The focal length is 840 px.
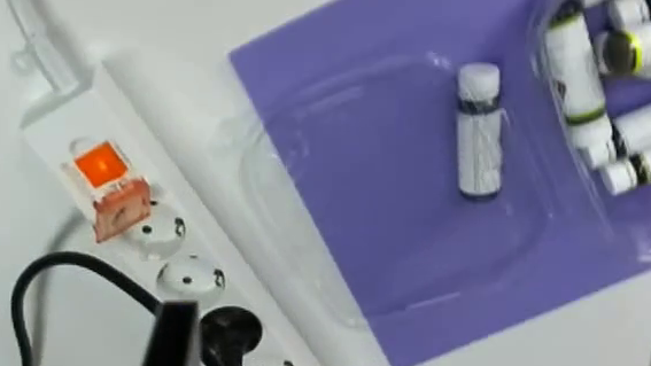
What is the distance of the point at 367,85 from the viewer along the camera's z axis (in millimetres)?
480

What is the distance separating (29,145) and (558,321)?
366mm

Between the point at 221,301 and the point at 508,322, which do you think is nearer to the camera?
the point at 221,301

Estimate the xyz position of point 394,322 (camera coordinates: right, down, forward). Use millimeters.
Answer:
(46, 95, 565)

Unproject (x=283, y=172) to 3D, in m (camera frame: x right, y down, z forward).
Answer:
(-0.026, -0.006, 0.503)

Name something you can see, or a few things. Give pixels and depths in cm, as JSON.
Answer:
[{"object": "power strip", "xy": [193, 278], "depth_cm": 48.4}]

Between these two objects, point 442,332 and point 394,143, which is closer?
point 394,143

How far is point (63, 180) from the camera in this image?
1.436 ft

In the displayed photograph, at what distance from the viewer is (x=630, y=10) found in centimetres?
44.6

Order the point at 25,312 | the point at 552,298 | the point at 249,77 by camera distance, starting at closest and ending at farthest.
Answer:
the point at 249,77 → the point at 25,312 → the point at 552,298

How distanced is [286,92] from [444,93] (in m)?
0.090

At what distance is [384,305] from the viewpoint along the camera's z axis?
0.556m

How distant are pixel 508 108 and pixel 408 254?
0.111 meters

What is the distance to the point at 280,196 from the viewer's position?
1.673ft

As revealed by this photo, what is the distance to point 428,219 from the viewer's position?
0.528 meters

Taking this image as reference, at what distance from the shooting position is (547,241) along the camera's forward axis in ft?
1.797

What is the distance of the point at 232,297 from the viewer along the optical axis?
490 mm

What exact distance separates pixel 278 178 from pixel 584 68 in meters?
0.180
